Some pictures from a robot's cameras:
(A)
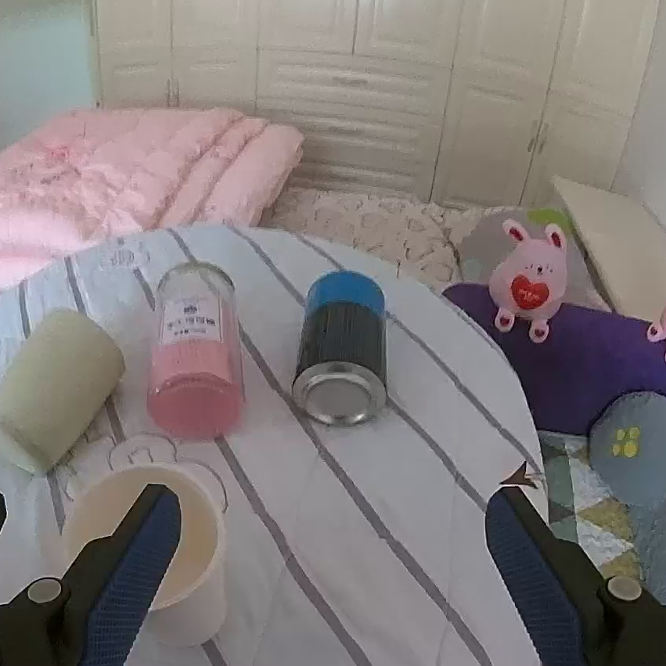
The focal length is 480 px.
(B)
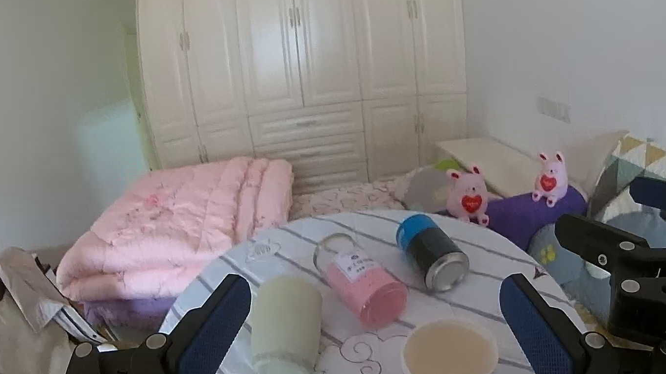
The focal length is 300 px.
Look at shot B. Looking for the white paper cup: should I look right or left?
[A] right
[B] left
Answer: A
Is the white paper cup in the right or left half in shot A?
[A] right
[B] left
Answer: B
